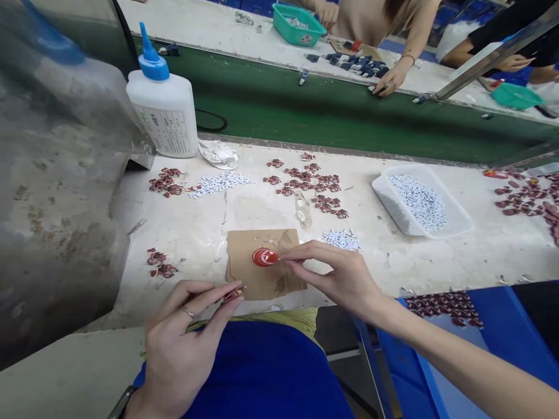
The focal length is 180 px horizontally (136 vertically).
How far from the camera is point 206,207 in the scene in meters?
0.304

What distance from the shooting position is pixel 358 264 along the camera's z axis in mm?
215

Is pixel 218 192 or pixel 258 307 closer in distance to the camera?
pixel 258 307

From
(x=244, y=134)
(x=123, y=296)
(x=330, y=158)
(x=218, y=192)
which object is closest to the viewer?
(x=123, y=296)

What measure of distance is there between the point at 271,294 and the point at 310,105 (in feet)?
2.098

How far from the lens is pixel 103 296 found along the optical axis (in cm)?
18.2

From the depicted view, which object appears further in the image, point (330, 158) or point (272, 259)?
point (330, 158)

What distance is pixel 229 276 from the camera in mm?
270

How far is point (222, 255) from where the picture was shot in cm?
28.2

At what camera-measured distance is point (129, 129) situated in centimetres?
20.9

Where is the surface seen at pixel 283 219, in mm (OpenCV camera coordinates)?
(5, 26, 347)

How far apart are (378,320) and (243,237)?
0.702 feet

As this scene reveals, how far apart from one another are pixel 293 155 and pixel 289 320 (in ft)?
1.618

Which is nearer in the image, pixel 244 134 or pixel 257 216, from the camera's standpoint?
pixel 257 216

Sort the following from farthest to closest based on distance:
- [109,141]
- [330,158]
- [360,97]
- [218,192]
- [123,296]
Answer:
[360,97], [330,158], [218,192], [123,296], [109,141]

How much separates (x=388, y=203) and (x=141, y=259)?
1.627ft

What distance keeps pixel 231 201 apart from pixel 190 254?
0.138 m

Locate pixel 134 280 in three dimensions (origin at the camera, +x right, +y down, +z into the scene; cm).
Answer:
(-20.5, 13.3, 22.6)

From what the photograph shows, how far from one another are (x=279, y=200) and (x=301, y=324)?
381mm

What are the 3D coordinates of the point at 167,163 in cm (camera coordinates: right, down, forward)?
(-20.7, -11.1, 30.9)

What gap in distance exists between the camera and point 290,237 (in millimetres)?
334

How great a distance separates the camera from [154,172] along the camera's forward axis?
0.293 m

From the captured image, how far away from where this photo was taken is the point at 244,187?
0.343m
